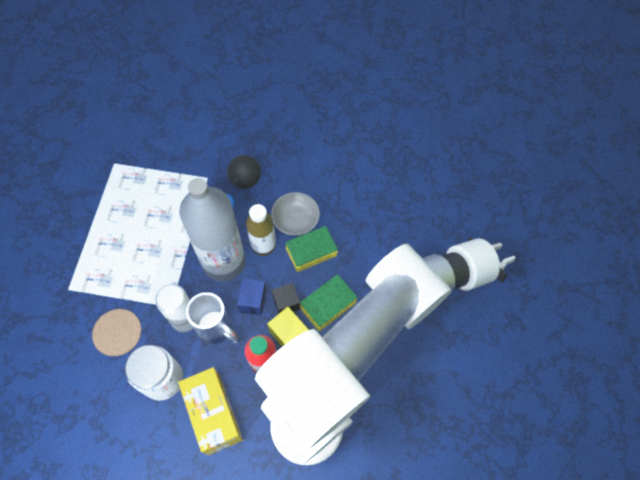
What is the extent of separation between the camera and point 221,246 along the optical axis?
1015 millimetres

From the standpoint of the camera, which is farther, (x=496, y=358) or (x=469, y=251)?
(x=496, y=358)

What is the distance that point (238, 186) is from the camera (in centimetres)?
121.6

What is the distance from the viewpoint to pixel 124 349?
3.609 ft

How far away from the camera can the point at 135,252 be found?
1186 millimetres

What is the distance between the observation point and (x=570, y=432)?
1.056 m

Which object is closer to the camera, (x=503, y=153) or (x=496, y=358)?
(x=496, y=358)

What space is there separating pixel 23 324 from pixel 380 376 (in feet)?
2.285

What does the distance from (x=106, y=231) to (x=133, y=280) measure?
0.423ft

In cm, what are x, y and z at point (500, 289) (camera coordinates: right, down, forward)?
(36.5, 10.0, 116.8)

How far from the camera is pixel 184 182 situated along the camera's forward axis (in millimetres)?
1256

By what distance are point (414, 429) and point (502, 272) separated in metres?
0.327

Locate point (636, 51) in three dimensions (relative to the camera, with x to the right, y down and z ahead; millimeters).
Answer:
(785, -467, 1432)

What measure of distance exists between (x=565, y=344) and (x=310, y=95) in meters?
0.775

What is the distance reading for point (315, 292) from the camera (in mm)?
1121

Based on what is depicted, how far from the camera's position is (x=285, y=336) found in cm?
106.4
